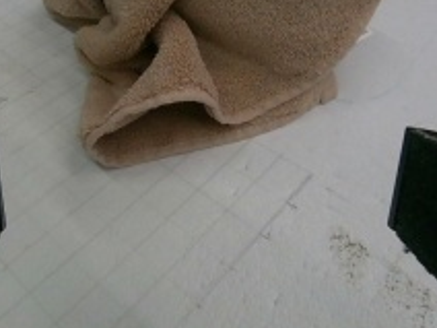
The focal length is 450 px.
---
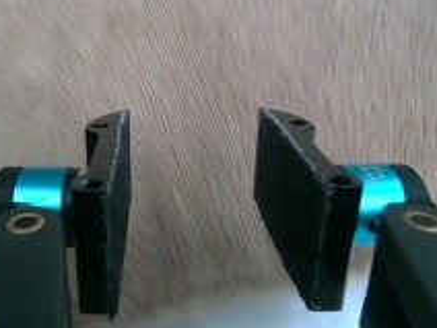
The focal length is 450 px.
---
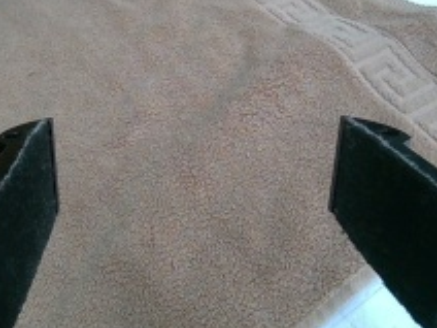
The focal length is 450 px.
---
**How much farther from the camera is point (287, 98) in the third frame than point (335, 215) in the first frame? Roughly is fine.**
0.06 metres.

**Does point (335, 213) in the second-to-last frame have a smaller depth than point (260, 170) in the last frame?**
Yep.

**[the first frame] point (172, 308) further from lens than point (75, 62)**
Nope.

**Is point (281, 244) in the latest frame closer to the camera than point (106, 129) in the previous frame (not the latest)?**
Nope.

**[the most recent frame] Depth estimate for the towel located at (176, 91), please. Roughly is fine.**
0.29 metres.

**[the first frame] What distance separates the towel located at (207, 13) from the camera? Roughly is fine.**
0.25 metres.

